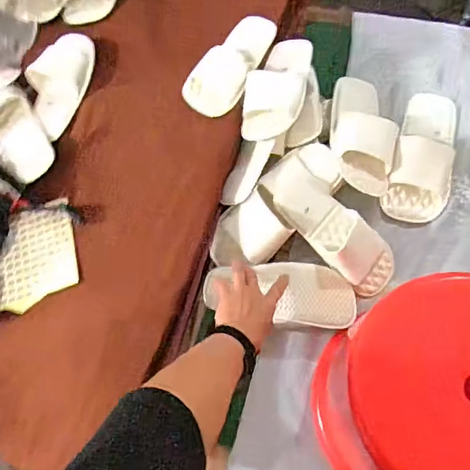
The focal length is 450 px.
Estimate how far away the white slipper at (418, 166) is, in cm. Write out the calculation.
Edge pixels: (443, 96), (406, 222)
Physical size parallel to the image plane ≈ 23.9 cm
Size in pixels = sqrt((443 - 406)^2 + (222 - 96)^2) = 131 px
Depth = focal length * physical size / size in pixels = 450 * 23.9 / 131 = 82.1 cm
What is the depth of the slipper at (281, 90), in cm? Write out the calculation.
Edge pixels: (284, 41), (266, 139)
Physical size parallel to the image plane ≈ 17.8 cm
Size in pixels = sqrt((284 - 266)^2 + (139 - 41)^2) = 100 px
Depth = focal length * physical size / size in pixels = 450 * 17.8 / 100 = 80.1 cm
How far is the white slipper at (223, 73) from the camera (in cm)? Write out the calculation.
Edge pixels: (260, 16), (202, 115)
Physical size parallel to the image plane ≈ 20.8 cm
Size in pixels = sqrt((260 - 202)^2 + (115 - 16)^2) = 115 px
Depth = focal length * physical size / size in pixels = 450 * 20.8 / 115 = 81.4 cm
